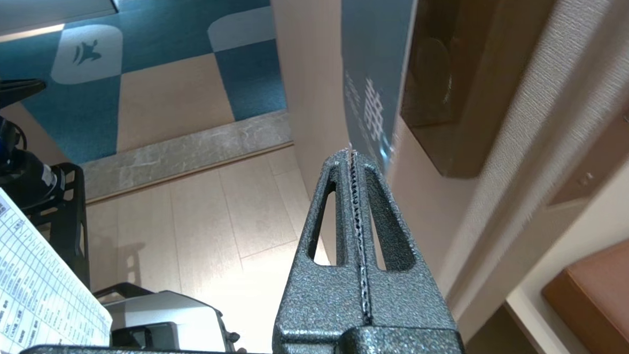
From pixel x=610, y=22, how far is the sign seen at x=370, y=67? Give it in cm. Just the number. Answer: 8.2
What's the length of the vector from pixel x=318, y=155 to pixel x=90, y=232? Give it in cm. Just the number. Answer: 96.7
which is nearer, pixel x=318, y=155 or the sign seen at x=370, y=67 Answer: sign seen at x=370, y=67
